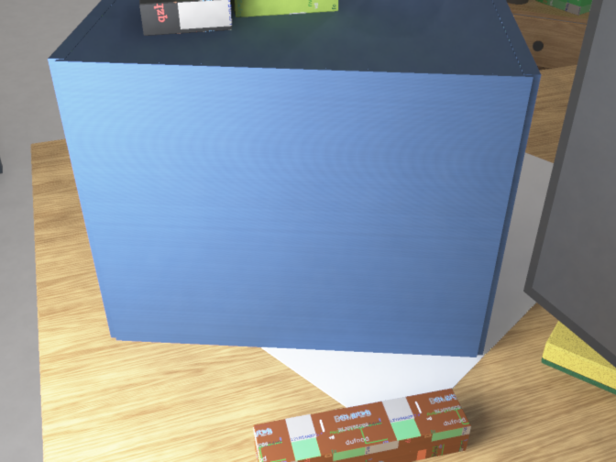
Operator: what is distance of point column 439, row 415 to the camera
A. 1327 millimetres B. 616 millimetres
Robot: B
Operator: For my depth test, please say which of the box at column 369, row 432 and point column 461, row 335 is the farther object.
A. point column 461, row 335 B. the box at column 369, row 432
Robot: A
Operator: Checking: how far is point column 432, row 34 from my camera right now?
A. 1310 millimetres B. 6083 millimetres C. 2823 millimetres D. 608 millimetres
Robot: D
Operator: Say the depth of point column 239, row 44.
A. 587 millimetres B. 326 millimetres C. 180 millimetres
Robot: A
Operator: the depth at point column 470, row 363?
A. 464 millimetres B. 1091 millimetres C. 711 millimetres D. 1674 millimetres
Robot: C
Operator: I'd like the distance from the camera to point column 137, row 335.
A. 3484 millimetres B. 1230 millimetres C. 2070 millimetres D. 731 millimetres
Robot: D
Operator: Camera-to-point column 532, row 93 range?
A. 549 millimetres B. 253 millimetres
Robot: A
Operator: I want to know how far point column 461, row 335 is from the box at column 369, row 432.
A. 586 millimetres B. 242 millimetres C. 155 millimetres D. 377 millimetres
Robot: C
